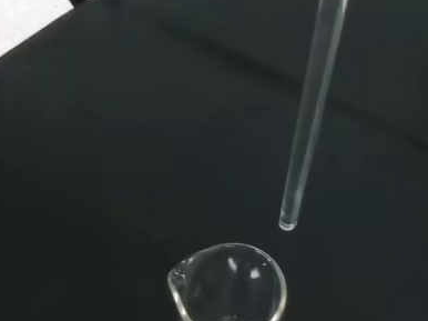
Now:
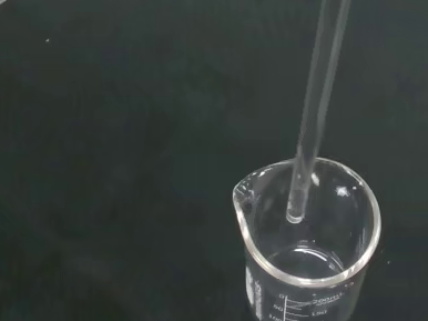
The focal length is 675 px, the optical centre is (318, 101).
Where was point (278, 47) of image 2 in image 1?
[193, 157]
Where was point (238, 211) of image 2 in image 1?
[174, 292]
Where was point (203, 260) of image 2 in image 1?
out of view
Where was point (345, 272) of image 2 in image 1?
out of view
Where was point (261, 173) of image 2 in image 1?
[189, 260]
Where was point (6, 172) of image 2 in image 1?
out of view
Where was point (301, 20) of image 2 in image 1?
[210, 132]
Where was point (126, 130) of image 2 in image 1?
[66, 241]
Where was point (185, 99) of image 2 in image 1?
[116, 209]
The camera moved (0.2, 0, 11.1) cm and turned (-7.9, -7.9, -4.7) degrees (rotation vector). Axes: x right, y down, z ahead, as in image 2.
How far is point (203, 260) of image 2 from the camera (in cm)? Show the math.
Same point in image 1: out of view, so can't triangulate
Depth by eye ≈ 41.1 cm
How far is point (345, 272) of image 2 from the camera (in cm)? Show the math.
Same point in image 1: out of view, so can't triangulate
Depth by eye ≈ 30.9 cm
